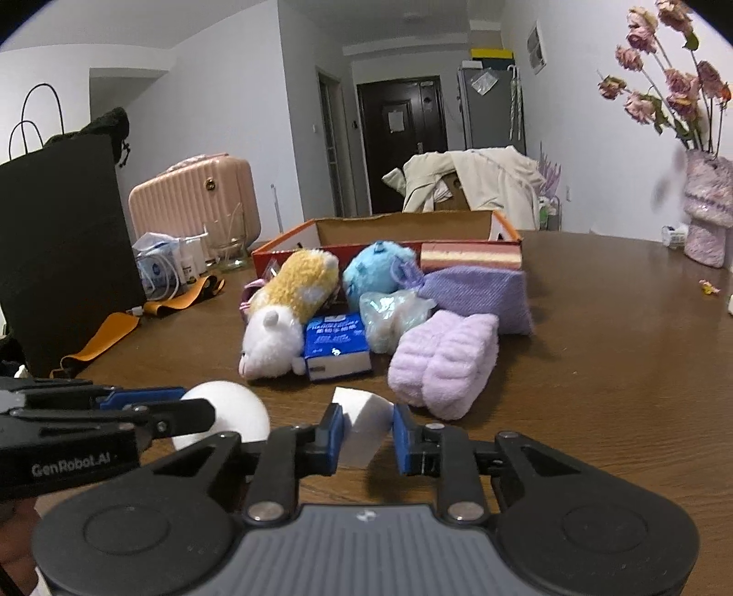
Out of the box at (403, 225) and the wedge at (364, 424), closest to the camera is the wedge.
The distance from the camera to the point at (225, 71) comes out to 2246 mm.
Between the point at (620, 461) and the point at (512, 63), the lens is nearest to the point at (620, 461).
Between the point at (152, 282) and the point at (621, 304), the one closer to the camera is the point at (621, 304).
From the viewpoint of this photo, the point at (599, 464) is 160 mm away.
Along the camera's viewing axis, the point at (456, 444) is 89 mm out.
The wedge at (364, 424) and the point at (621, 304) sit about 371 mm from each other.
